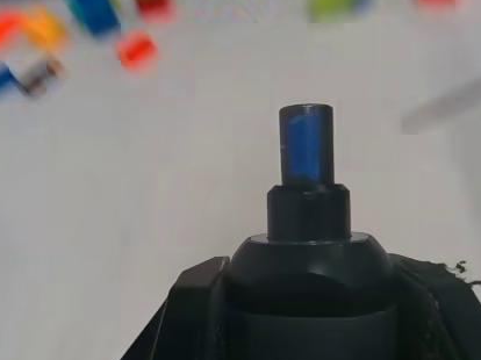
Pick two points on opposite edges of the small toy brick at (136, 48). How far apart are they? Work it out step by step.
True span ≈ 3.8 cm
Opposite edges: (120, 57), (152, 41)
Span in the image = sqrt((152 - 120)^2 + (57 - 41)^2) = 36 px
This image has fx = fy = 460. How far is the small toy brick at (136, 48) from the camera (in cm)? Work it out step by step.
Distance = focal length * true span / span in the image = 460 * 3.8 / 36 = 48.6 cm
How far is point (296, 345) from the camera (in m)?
0.08
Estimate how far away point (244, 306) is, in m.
0.09
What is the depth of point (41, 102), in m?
0.46
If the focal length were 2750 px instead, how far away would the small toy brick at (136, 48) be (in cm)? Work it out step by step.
Distance = focal length * true span / span in the image = 2750 * 3.8 / 36 = 290.3 cm
